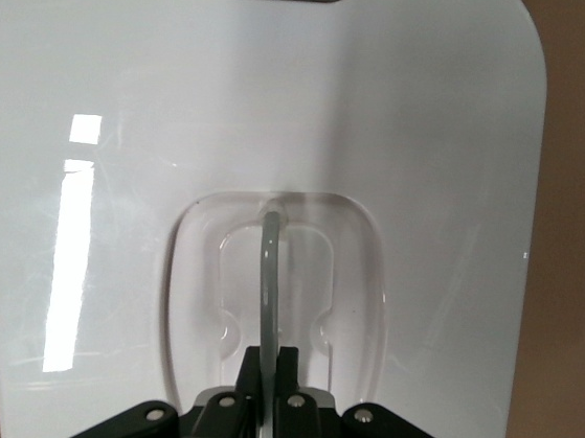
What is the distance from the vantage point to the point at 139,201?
0.647ft

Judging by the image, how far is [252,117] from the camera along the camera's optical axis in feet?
0.64

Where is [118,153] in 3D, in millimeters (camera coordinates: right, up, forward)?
(-82, 31, 192)

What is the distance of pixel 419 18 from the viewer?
0.629 feet

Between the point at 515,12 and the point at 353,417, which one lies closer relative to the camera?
the point at 353,417

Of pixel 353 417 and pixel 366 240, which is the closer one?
pixel 353 417

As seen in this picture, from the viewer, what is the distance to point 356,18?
18.9 centimetres

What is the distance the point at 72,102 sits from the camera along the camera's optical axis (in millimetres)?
185

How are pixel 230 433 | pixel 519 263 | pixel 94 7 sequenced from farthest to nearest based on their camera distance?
1. pixel 519 263
2. pixel 94 7
3. pixel 230 433

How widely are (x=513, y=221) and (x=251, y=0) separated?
17.3 centimetres

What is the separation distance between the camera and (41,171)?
7.46 inches

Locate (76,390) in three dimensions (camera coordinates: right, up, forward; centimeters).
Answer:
(-11.3, -9.0, 21.1)

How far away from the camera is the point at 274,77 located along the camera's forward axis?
7.53 inches

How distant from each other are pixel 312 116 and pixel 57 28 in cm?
12.0

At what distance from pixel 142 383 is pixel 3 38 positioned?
17.5 centimetres

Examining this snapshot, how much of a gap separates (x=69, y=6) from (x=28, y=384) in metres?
0.18

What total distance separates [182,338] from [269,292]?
7.0cm

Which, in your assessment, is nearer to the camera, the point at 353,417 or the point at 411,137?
the point at 353,417

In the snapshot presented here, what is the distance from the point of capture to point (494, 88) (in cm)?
20.1

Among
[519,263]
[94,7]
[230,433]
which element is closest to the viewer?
[230,433]

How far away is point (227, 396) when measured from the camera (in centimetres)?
12.0

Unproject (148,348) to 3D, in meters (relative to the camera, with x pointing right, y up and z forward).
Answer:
(-0.075, -0.067, 0.209)

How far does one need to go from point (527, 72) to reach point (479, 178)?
5.7cm
